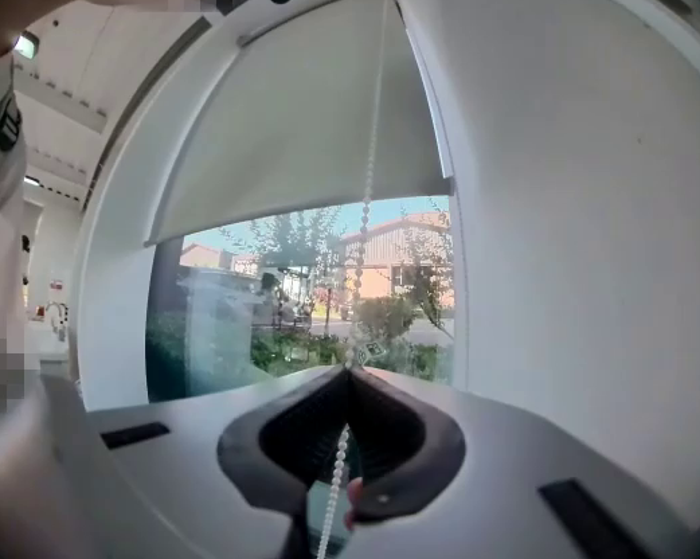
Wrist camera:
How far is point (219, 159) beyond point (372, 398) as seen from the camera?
28.1 centimeters
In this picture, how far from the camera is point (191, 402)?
6.2 centimeters
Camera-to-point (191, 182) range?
39.5 centimeters
